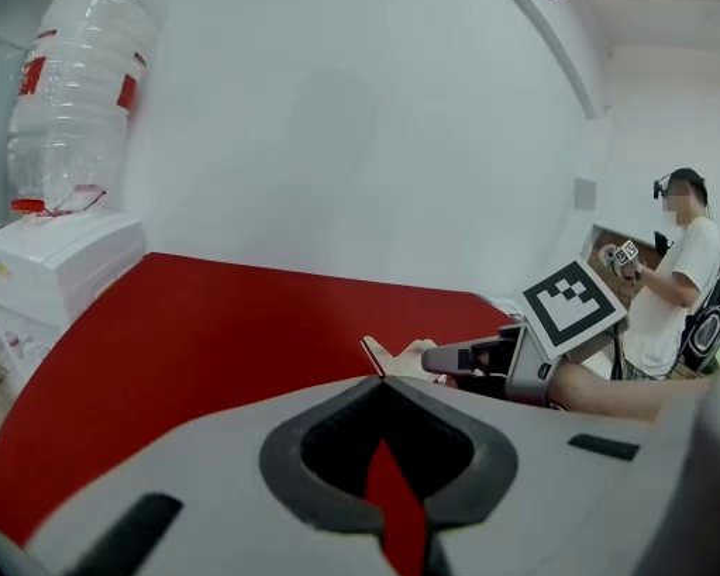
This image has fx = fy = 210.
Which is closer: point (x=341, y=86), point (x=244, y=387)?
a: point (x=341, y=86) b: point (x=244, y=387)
b: point (x=244, y=387)
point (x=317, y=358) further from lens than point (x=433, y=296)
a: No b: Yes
a: No
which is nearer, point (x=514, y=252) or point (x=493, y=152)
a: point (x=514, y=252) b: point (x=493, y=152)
b: point (x=493, y=152)
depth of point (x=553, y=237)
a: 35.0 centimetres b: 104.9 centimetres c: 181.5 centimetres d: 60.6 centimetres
b: 104.9 centimetres
